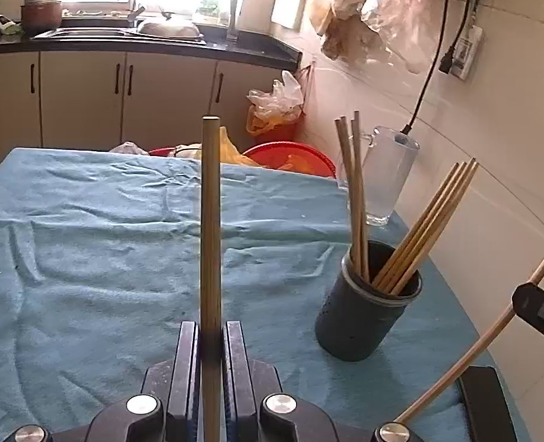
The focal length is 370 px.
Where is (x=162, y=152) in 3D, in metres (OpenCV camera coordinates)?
(-0.304, -0.195, 0.981)

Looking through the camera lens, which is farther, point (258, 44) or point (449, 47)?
point (258, 44)

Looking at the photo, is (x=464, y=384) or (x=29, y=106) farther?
(x=29, y=106)

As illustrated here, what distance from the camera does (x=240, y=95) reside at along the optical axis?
58.39 inches

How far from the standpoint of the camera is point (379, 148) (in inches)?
22.07

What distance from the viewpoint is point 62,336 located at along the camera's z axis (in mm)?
278

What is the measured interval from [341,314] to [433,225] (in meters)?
0.127

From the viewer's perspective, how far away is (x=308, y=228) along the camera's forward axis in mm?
531

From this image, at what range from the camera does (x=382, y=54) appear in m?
0.894

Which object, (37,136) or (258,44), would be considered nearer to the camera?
(37,136)

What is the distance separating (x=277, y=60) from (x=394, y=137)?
101.7 cm

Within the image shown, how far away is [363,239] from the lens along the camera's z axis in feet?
1.095

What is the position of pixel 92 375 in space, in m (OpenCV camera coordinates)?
(-0.147, 0.131, 0.260)

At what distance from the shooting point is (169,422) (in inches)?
2.69

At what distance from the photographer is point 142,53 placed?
1.280 m

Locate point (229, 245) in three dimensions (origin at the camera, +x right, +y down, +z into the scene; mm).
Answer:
(-54, 31, 459)

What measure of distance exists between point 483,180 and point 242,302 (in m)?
0.505

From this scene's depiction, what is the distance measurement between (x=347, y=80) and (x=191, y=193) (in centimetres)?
76.8

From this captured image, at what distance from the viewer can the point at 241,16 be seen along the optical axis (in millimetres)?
1728

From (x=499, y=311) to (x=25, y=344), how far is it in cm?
67.8

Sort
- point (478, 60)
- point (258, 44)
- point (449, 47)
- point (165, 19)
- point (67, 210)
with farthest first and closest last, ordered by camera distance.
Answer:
point (258, 44)
point (165, 19)
point (449, 47)
point (478, 60)
point (67, 210)

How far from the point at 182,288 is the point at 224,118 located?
4.149 ft

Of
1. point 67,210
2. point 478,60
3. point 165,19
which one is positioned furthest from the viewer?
point 165,19
